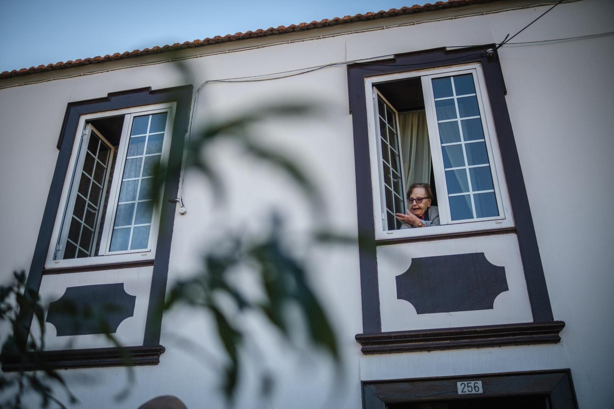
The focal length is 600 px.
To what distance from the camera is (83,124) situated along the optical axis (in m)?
6.70

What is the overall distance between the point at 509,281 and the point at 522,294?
0.14m

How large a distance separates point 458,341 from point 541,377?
2.05 ft

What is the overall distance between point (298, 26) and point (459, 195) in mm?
2694

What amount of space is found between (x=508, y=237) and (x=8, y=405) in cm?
447

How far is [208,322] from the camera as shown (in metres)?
5.19

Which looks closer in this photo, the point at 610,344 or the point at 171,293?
the point at 610,344

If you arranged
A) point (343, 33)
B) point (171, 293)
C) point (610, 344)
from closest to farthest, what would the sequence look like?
point (610, 344) < point (171, 293) < point (343, 33)

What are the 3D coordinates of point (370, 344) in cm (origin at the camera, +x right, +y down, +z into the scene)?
(50, 110, 475)

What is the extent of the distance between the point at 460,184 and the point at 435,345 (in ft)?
5.07

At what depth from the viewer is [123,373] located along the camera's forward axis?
512 cm

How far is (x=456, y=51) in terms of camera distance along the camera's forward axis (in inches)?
239

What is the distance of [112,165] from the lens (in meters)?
6.86

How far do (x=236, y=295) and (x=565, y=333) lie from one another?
8.13 feet

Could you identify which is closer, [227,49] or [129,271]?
[129,271]

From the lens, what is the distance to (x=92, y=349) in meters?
5.20

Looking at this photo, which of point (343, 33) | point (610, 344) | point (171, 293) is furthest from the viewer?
point (343, 33)

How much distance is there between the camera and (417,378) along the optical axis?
14.9 feet

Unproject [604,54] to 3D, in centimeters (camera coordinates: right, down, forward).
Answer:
(283, -143, 573)

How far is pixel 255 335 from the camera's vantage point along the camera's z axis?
197 inches

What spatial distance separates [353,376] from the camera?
4.69 meters

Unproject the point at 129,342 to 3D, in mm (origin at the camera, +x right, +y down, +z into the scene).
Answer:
(-1546, 1205, 5238)
